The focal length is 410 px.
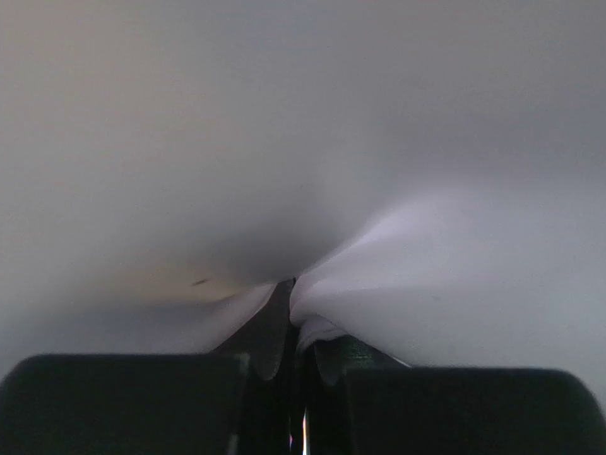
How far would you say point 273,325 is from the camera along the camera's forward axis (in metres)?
0.10

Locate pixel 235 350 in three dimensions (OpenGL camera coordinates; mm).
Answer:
(-13, -24, -79)

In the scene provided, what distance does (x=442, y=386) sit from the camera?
0.106 ft

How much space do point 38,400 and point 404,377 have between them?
29 mm

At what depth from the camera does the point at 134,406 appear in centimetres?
3.1

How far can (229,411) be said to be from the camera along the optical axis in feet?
0.10

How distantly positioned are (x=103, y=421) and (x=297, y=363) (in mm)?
50

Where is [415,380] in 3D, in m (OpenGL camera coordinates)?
(0.009, -0.012, -0.033)

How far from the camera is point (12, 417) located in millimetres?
31

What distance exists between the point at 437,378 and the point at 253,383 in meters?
0.02

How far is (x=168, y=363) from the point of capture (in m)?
0.03

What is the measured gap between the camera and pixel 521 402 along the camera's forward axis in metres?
0.03

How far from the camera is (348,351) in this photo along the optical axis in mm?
79

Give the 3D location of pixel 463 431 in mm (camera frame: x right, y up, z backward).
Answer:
(12, -15, -30)

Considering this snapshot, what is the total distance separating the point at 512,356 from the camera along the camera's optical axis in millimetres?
157

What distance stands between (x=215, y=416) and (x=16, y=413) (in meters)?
0.01

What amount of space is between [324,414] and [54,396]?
2.9 cm
